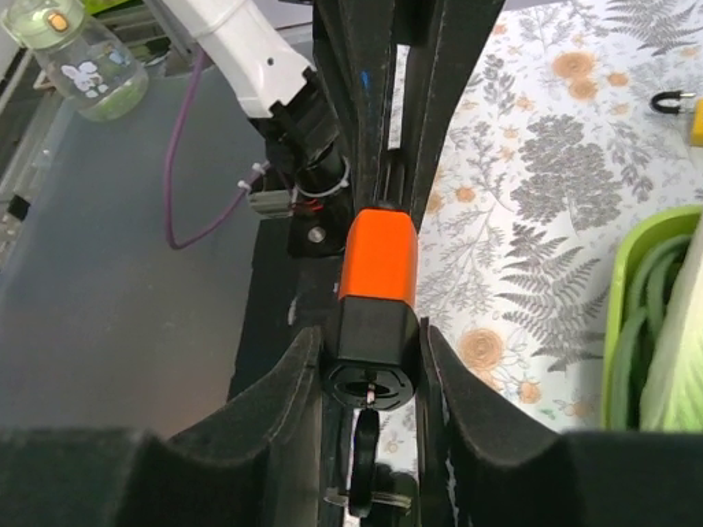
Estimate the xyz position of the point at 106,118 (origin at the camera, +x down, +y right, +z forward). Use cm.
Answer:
(-21.8, -36.8, 82.5)

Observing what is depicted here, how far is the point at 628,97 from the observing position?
1.857 ft

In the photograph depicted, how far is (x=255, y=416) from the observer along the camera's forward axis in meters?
0.085

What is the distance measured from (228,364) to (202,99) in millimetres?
423

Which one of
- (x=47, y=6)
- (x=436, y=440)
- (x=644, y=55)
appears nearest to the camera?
(x=436, y=440)

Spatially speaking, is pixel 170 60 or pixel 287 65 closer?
pixel 287 65

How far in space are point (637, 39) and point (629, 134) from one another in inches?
5.72

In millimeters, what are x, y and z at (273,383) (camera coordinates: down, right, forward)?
(22, -14, 101)

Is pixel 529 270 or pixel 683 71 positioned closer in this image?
pixel 529 270

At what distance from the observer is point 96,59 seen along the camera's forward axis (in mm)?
766

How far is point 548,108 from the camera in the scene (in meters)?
0.591

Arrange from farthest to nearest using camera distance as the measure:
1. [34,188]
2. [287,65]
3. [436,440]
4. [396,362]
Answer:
[34,188] → [287,65] → [396,362] → [436,440]

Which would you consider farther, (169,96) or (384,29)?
(169,96)

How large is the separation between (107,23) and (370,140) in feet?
3.178

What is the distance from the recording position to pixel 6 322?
685 millimetres

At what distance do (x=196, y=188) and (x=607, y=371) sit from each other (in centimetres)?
53.4

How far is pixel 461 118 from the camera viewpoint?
622 mm

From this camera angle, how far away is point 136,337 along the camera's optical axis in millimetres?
609

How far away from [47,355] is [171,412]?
0.200m

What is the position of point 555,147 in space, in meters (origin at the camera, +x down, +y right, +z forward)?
(-0.124, 0.218, 0.563)

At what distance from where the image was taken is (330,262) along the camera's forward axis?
1.897 feet

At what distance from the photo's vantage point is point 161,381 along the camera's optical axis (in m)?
0.570

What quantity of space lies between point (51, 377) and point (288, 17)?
58.1 centimetres
